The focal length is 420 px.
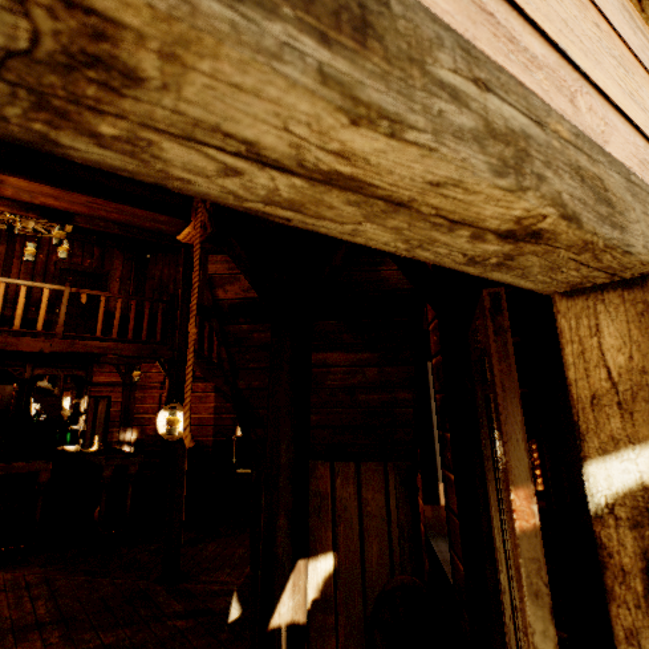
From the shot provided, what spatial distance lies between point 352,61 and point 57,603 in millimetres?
5796

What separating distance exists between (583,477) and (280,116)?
781 mm

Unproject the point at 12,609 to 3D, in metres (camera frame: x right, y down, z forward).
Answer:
(-3.11, 2.81, 4.20)

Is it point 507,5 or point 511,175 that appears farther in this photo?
point 507,5

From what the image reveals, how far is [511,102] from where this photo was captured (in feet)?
1.40

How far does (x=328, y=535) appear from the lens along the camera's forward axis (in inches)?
122

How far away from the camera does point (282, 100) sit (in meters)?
0.25

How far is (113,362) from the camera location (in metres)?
10.0

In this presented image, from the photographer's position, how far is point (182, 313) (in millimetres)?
5537

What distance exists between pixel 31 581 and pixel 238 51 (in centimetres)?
651

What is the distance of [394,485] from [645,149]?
8.68 feet

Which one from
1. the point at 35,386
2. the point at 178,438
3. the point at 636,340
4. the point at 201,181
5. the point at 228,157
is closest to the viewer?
the point at 228,157

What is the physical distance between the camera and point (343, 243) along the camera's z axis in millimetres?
2182

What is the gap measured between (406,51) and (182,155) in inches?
7.5

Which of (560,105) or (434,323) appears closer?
(560,105)

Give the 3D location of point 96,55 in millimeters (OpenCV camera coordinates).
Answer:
(-122, -144, 204)

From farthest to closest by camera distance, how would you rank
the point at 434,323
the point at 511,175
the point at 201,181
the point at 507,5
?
the point at 434,323
the point at 507,5
the point at 511,175
the point at 201,181

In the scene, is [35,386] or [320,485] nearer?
[320,485]

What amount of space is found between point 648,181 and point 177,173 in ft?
2.99

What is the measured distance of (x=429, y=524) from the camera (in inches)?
174

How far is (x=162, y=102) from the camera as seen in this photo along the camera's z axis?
24 cm

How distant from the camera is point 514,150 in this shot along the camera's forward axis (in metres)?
0.41

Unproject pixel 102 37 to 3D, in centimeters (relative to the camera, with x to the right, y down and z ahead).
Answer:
(-11, -15, 19)
